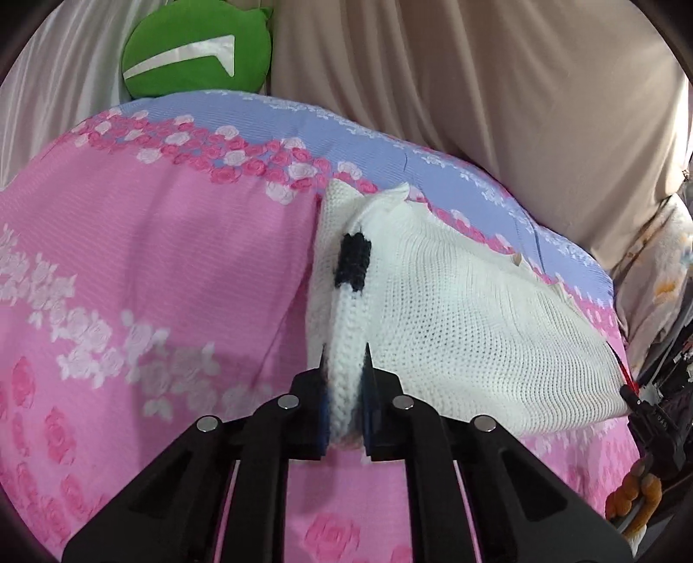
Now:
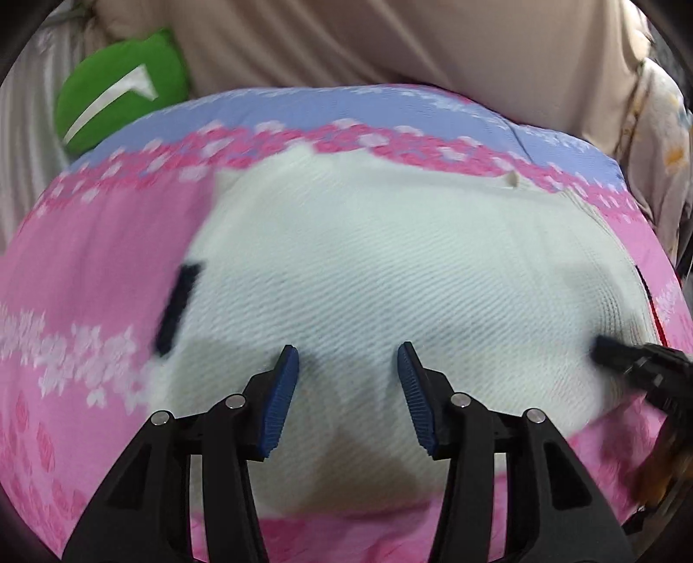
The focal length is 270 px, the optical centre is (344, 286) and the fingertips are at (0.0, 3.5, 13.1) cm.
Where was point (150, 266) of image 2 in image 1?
[235, 284]
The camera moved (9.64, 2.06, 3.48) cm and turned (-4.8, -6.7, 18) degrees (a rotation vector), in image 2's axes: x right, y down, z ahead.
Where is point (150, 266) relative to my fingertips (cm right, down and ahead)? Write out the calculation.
In image 1: (235, 284)
Lens distortion: too large to triangulate
Depth by eye ≈ 17.8 cm
Right of the camera ≈ -15.9 cm
Down from the camera ≈ -1.7 cm
From the fingertips = (right, down, depth) - fingertips = (-15.9, -1.7, 17.8) - (0.0, 3.5, 13.1) = (-15.9, -5.2, 4.7) cm
Between the fingers? no
